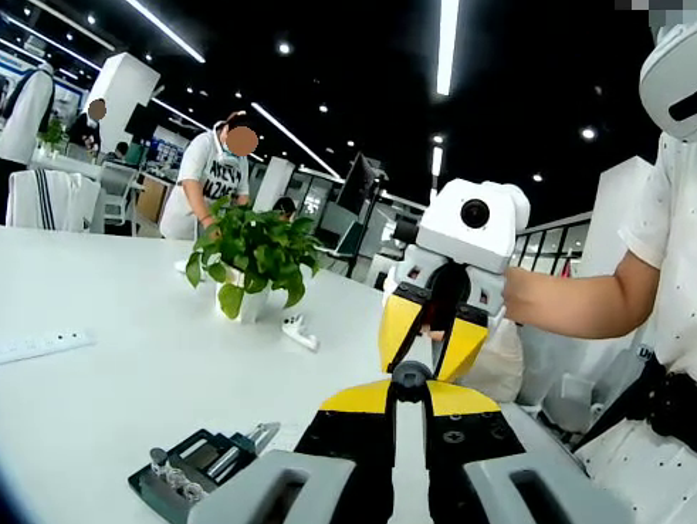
the stopper at [410, 377] distance from lens ... 0.123 m
depth of the vise at [195, 467] ... 0.225 m
straight-line distance the spot at [193, 355] to the stopper at [410, 377] ... 0.499 m
straight-line distance the spot at [230, 459] to the vise at [195, 467] ... 0.046 m
the spot at [608, 205] vs the spot at [193, 355] closest ... The spot at [193, 355]
extra camera distance the spot at [432, 56] compared to the spot at [513, 230] ... 2.110 m
the spot at [432, 56] to the spot at [196, 262] straight line ... 2.814 m
3D distance between the spot at [608, 205] and the spot at [513, 230] ... 2.871 m
